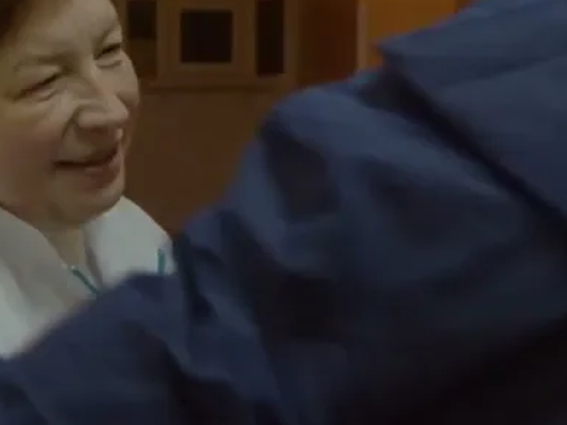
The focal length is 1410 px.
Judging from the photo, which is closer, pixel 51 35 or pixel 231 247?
pixel 231 247

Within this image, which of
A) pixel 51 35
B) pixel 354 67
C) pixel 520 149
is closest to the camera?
pixel 520 149

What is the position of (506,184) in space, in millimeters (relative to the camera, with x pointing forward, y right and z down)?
(536, 85, -11)

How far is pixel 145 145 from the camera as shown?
376 cm

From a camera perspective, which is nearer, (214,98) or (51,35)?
(51,35)

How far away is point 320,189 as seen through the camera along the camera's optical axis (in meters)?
0.54

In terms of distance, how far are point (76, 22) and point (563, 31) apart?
1.92ft

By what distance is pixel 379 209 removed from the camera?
53 cm

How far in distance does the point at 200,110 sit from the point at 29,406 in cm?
325

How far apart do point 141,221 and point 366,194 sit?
0.74 metres

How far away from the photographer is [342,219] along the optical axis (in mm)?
534

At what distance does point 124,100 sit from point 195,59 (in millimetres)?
2660

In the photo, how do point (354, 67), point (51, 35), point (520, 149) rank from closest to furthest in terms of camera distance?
point (520, 149) < point (51, 35) < point (354, 67)

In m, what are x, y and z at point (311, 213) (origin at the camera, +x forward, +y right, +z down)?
(0.54, 0.01, 0.00)

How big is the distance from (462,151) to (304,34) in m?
3.27

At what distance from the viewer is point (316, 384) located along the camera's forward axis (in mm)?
538

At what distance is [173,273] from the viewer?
575 millimetres

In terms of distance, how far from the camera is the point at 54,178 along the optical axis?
3.55ft

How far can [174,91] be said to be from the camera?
3.76 m

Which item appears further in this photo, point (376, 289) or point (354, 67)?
point (354, 67)

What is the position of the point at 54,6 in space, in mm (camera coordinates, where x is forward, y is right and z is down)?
(1053, -172, -155)

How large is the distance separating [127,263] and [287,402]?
0.66 m

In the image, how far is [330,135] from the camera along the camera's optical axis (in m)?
0.55
